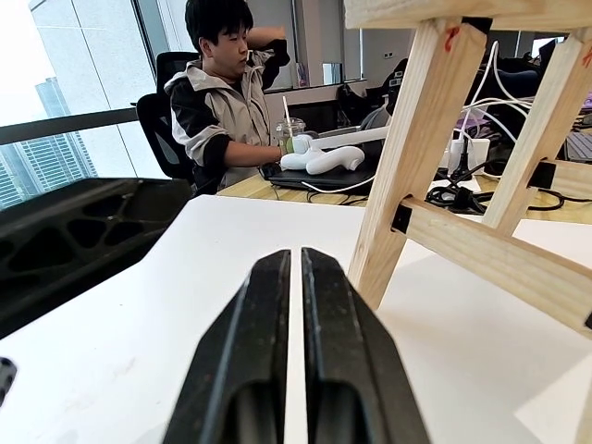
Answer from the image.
From the viewpoint of this photo, point 538,260 is 124 millimetres away.
Looking at point 351,203 and point 235,145, the camera sits closer to point 351,203.
Point 520,187 sits 228 millimetres from the camera.
Relative to the camera, point 391,346 sits at a depth of 62 millimetres.
The distance between the camera and point 523,167 comes out to 221 millimetres.
Taking depth into account, point 544,93 and point 351,203 are 350 millimetres apart.
Judging by eye, point 544,93 is 201 millimetres from the camera.
